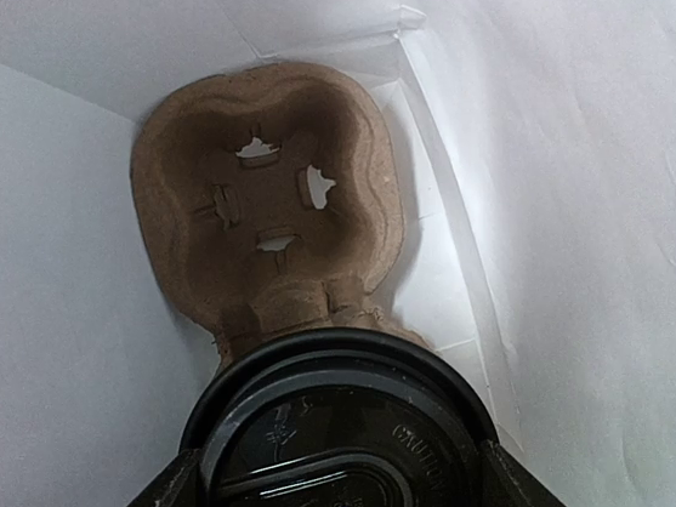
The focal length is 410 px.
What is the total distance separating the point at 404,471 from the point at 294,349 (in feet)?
0.118

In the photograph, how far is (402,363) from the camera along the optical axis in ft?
0.290

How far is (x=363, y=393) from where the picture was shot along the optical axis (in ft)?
0.269

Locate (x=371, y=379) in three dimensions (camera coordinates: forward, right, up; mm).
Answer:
(82, 7, -26)

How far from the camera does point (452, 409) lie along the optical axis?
3.32 inches

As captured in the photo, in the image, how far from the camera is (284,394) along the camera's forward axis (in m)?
0.082

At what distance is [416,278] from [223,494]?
149mm

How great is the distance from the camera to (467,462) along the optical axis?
0.079 m

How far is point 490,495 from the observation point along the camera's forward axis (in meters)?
0.075

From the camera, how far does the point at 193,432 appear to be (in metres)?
0.089

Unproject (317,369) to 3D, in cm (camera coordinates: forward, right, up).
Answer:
(8.4, -0.4, -2.4)

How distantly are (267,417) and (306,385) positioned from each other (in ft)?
0.037

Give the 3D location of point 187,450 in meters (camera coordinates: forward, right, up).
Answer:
(0.084, -0.035, -0.046)

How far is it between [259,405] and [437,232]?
150mm

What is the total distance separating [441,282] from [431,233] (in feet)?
0.083

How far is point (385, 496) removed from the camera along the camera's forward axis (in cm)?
7.5

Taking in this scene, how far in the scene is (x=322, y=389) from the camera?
82 millimetres

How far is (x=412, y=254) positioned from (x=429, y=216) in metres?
0.022
